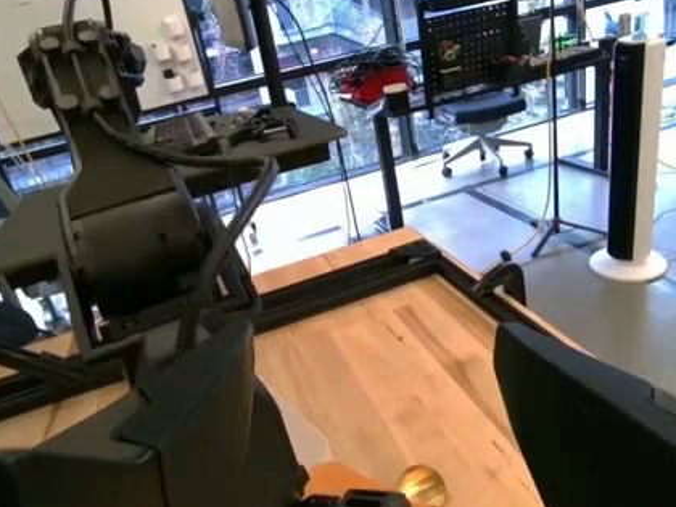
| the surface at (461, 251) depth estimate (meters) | 2.654 |
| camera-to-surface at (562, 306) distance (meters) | 2.082 |
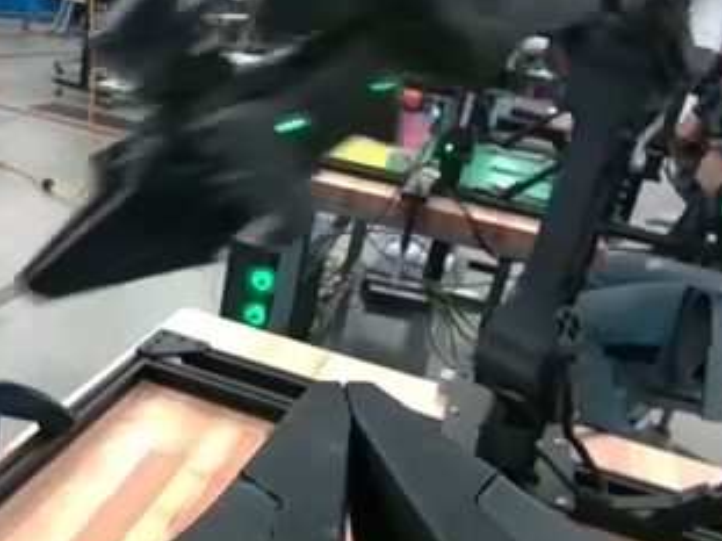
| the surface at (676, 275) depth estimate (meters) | 1.747 |
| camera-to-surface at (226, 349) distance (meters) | 0.827 |
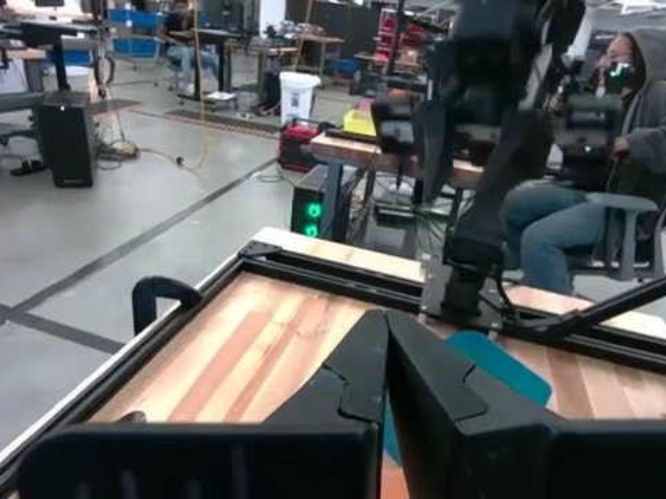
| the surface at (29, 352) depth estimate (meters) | 1.764 |
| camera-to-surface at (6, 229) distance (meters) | 2.625 |
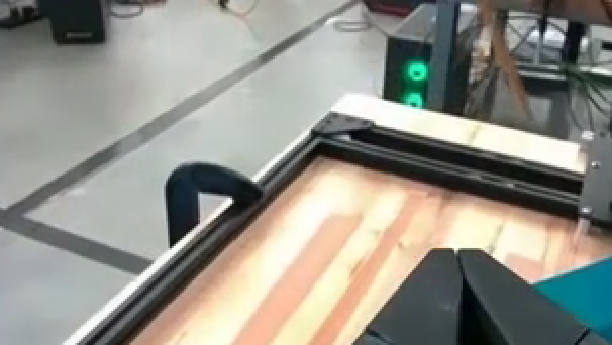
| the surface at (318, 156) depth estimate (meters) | 0.784 |
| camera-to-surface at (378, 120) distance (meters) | 0.844 |
